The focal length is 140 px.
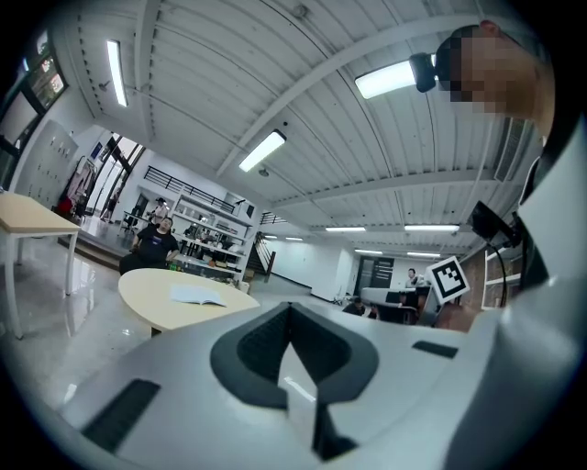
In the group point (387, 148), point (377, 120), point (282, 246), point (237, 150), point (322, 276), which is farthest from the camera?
point (282, 246)

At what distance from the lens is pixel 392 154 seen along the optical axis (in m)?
1.513

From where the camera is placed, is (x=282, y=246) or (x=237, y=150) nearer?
(x=237, y=150)

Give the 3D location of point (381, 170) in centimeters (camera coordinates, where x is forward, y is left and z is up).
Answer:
(185.4, -141.4, 103.8)

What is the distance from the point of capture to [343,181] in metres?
2.425

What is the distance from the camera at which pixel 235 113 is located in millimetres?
1476

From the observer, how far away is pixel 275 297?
163.58 inches

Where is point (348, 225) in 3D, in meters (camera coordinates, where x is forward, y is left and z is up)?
(4.412, -1.872, 0.340)

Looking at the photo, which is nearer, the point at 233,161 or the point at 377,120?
the point at 377,120

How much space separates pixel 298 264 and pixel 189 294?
212.52 inches

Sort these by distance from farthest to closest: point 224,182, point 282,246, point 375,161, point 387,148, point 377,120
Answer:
point 282,246
point 224,182
point 375,161
point 387,148
point 377,120

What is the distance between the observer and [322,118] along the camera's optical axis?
1.377 meters

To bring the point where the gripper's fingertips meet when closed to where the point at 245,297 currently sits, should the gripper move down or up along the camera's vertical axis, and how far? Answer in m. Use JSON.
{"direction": "down", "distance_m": 0.486}

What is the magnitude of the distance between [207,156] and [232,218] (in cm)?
154.6

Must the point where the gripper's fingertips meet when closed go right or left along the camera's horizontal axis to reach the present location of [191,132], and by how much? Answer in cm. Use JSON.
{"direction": "left", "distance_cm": 188.9}

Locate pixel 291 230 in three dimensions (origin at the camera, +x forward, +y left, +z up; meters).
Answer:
(5.849, 0.031, 0.199)

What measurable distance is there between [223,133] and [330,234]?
4692 mm

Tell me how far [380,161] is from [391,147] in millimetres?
294

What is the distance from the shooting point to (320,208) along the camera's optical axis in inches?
148.13

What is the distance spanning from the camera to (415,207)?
233.3cm

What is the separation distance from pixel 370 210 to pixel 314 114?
2.569 m

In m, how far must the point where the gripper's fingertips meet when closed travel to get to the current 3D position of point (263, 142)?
1.953

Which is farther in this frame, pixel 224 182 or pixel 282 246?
pixel 282 246

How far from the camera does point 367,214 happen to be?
10.910 feet

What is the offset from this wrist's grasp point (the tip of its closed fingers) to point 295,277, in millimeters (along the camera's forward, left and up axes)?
(5808, -161, -1801)

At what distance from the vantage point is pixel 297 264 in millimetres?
6015

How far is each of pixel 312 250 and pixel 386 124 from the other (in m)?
5.014
